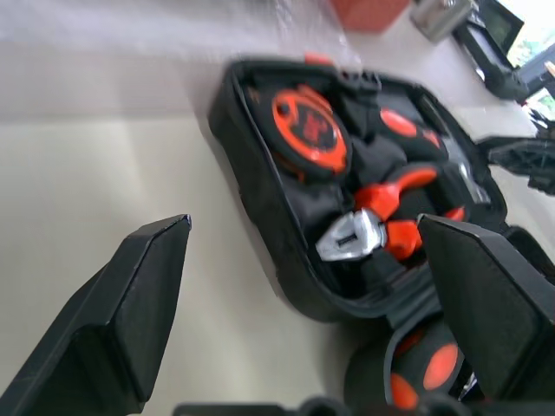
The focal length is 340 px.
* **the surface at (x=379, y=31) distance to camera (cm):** 40.8
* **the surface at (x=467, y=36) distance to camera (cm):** 63.7
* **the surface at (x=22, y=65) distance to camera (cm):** 13.7
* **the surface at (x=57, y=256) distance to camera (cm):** 11.2
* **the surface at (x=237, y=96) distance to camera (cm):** 15.3
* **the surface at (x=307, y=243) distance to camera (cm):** 14.2
